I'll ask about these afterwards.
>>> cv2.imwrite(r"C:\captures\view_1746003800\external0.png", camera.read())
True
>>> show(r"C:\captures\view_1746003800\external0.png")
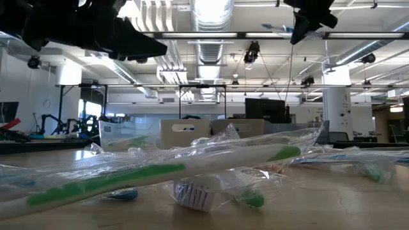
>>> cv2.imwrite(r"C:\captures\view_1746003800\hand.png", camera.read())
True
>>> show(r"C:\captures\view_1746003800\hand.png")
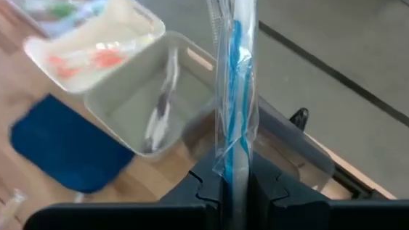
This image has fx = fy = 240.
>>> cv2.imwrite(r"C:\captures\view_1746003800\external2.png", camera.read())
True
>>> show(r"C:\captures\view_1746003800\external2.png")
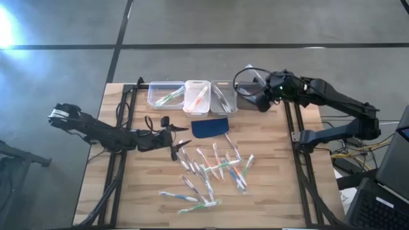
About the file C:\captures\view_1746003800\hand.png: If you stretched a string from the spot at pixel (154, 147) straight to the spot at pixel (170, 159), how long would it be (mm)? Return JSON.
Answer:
{"estimate_mm": 35}
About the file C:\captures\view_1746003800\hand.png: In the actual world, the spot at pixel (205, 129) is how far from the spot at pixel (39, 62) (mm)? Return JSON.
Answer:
{"estimate_mm": 277}
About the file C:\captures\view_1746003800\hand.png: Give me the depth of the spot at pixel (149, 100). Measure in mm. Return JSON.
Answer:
{"estimate_mm": 434}
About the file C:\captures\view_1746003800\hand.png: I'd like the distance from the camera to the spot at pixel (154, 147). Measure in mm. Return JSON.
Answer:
{"estimate_mm": 386}
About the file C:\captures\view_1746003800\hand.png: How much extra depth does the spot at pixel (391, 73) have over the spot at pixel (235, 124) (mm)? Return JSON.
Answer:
{"estimate_mm": 1614}
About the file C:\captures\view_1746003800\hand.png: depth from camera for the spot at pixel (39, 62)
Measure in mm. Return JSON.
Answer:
{"estimate_mm": 367}
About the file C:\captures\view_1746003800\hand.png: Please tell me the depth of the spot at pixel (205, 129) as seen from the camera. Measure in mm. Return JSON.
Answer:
{"estimate_mm": 396}
